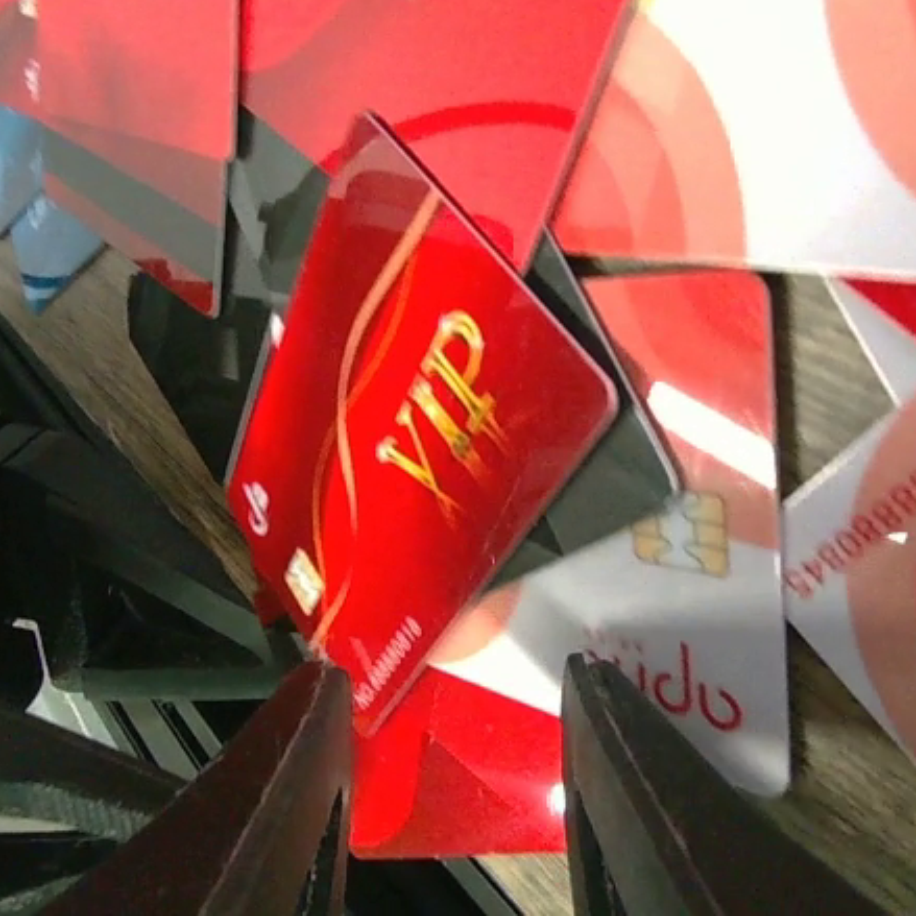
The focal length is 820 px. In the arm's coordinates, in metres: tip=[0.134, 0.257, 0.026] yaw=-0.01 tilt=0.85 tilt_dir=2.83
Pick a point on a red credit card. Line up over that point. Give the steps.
Red credit card: at (430, 405)
Spot straight below the gripper: (535, 667)
Error right in the image ≈ -0.016 m
Error up in the image ≈ 0.032 m
Image right, in the arm's axes = (cos(yaw), sin(yaw)) = (cos(-0.01), sin(-0.01)) = (1.000, -0.010)
Image up, in the arm's axes = (-sin(yaw), cos(yaw)) = (0.010, 1.000)
Move = error right * image right + error up * image up = -0.016 * (1.000, -0.010) + 0.032 * (0.010, 1.000) = (-0.016, 0.032) m
Target = tip + move = (0.134, 0.257) + (-0.016, 0.032) = (0.118, 0.289) m
Length of the move = sqrt((-0.016)^2 + 0.032^2) = 0.036 m
Lined up to begin with (within 0.02 m)? 0.036 >= 0.02, so no
